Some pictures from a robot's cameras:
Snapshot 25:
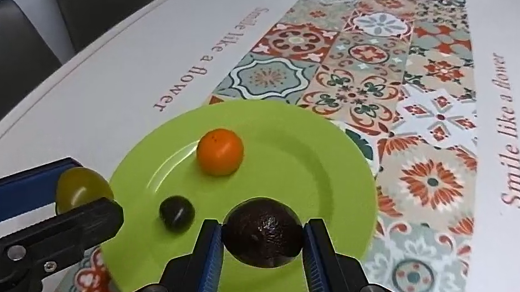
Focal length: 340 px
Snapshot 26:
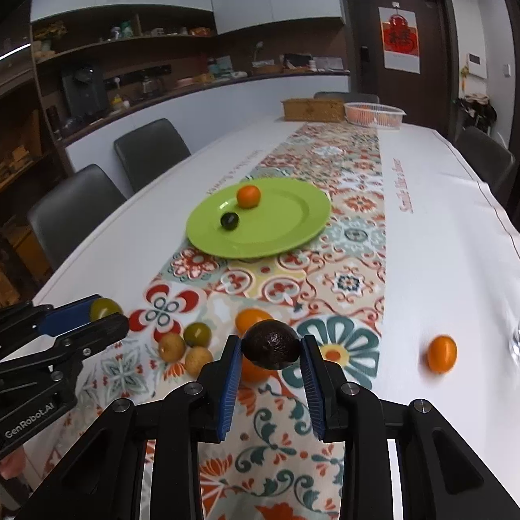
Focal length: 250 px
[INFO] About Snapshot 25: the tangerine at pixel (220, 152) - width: 4.0 cm
